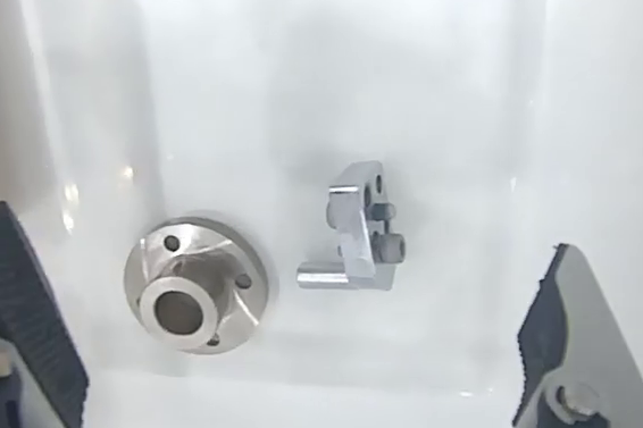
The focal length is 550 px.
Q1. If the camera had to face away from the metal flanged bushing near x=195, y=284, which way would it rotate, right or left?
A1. Right.

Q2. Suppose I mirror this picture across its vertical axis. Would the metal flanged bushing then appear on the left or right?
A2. Right.

